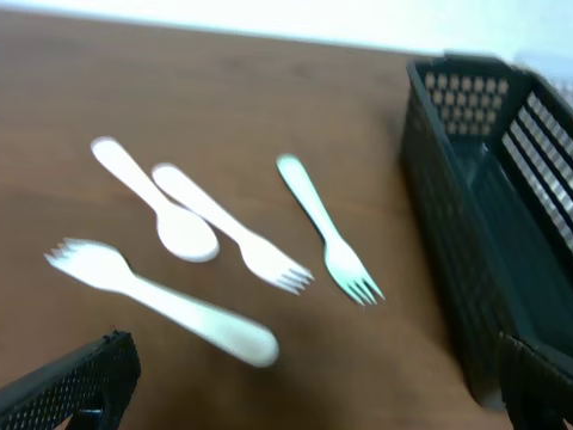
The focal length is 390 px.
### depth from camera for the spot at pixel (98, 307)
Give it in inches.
~9.6 in

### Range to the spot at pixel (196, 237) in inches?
~11.2 in

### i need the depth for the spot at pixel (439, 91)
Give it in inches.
~14.0 in

